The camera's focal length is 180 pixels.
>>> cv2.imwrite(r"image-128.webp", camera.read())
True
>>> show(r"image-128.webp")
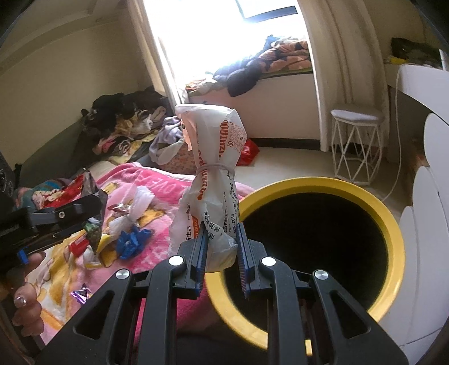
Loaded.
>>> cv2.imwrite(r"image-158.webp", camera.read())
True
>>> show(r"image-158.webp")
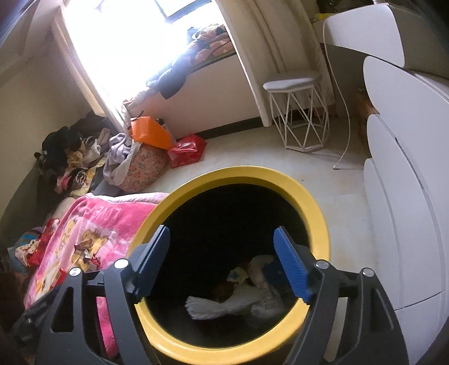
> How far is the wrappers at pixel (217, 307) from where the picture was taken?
0.246 m
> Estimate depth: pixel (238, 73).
1.105 m
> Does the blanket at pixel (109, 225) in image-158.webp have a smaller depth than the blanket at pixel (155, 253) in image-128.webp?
no
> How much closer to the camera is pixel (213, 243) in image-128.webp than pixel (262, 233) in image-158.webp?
0.204 m
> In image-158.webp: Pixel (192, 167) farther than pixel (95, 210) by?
0.972 m
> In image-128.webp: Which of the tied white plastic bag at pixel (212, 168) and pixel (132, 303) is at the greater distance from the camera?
the tied white plastic bag at pixel (212, 168)
